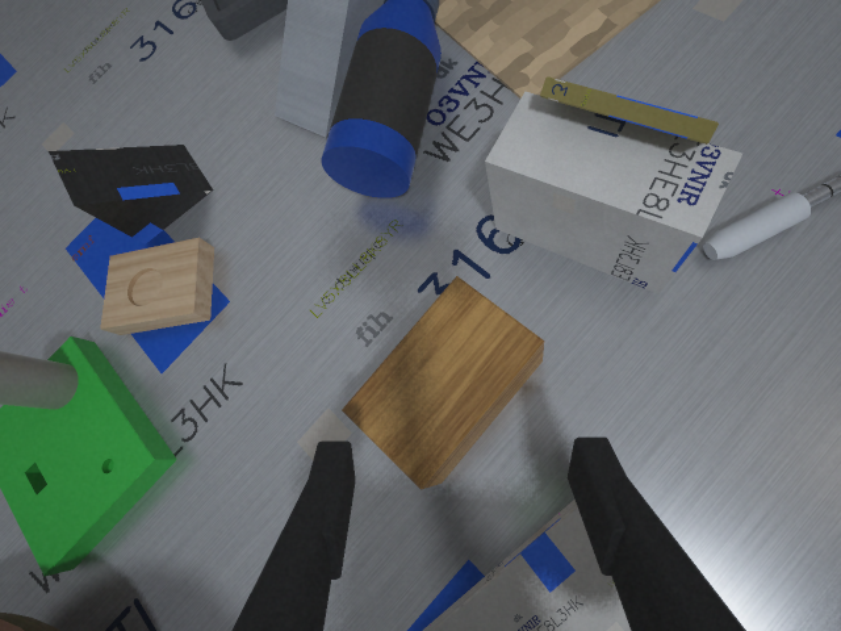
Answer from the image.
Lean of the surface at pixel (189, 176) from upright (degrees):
49
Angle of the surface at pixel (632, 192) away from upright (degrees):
90
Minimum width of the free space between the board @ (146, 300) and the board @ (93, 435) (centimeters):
1.5
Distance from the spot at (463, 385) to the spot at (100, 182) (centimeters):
23.8
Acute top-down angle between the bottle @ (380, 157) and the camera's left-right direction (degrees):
78
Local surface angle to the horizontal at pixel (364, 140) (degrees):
16
